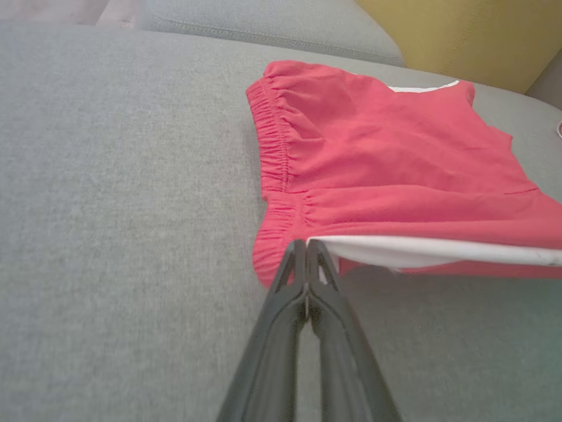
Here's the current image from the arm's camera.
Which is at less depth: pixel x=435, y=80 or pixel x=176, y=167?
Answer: pixel x=176, y=167
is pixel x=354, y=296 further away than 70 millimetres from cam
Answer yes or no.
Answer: yes
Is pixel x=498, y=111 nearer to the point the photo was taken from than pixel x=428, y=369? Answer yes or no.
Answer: no
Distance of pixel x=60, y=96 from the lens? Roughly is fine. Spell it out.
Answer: two hundred thirty-one millimetres
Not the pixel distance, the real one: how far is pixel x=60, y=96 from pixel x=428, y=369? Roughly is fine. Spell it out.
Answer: three hundred twenty-one millimetres
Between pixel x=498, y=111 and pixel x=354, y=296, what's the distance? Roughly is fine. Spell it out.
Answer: three hundred ninety-five millimetres
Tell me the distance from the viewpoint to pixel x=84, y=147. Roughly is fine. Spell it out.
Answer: one hundred ninety-nine millimetres
